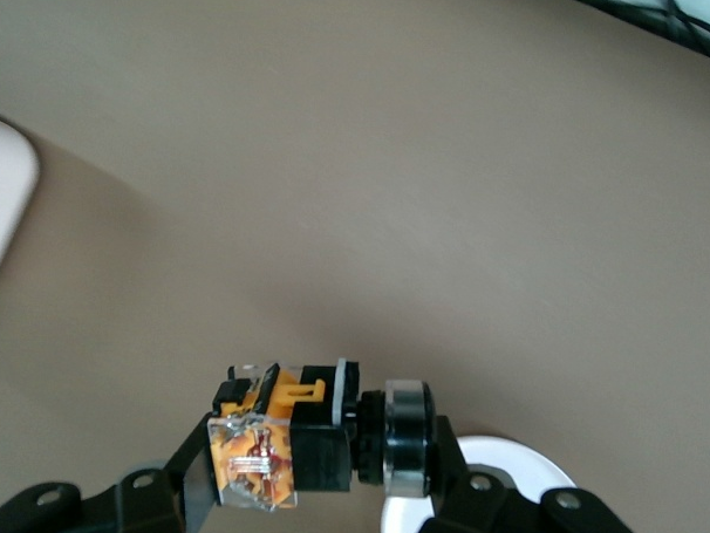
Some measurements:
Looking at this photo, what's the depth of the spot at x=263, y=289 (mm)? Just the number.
460

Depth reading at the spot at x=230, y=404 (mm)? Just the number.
133

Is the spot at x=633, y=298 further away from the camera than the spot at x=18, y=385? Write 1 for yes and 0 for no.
0

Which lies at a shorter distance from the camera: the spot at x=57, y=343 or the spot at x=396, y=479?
spot at x=396, y=479

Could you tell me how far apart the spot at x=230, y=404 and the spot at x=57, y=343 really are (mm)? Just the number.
465

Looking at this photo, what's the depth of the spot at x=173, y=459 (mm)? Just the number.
122

